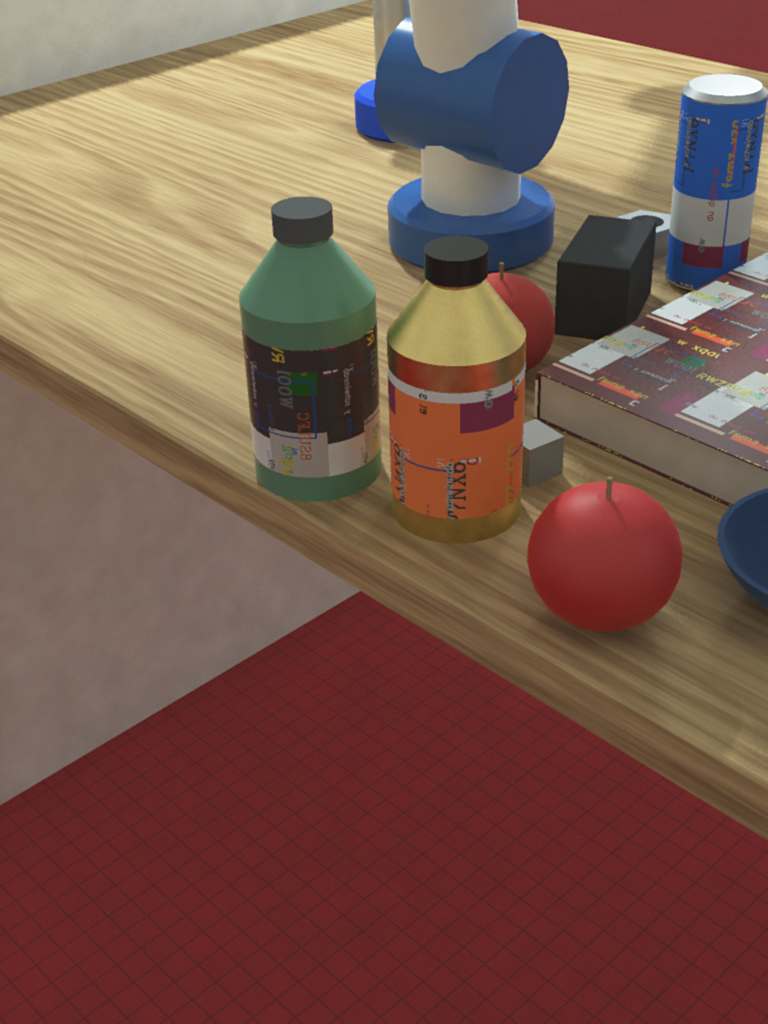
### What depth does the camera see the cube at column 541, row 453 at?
28.3 inches

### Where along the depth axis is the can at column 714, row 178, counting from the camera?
34.2 inches

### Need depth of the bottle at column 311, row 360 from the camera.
26.6 inches

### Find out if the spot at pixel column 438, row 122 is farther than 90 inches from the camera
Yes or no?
no

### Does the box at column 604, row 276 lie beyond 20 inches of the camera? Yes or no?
yes

